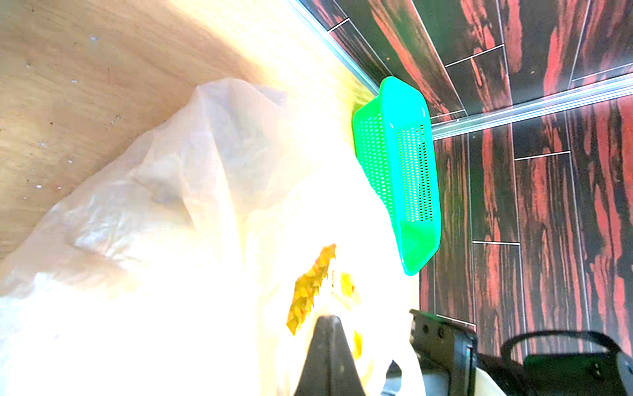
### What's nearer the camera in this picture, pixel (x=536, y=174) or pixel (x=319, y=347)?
pixel (x=319, y=347)

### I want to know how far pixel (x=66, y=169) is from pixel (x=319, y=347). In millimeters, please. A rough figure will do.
244 mm

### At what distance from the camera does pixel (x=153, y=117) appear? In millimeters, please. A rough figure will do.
226 mm

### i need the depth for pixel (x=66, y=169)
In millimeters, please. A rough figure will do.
181 mm

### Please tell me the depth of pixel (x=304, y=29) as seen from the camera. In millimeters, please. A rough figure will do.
399 mm

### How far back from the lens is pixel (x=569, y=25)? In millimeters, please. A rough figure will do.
391 mm

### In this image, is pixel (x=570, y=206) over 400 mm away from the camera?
yes

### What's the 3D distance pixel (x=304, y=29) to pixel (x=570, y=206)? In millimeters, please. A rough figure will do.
731 mm

